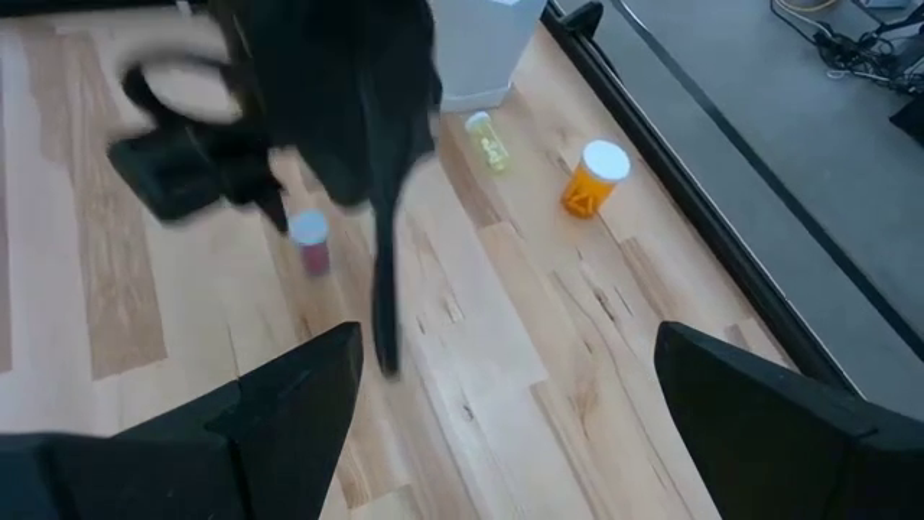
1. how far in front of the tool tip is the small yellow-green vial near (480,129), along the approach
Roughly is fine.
41 cm
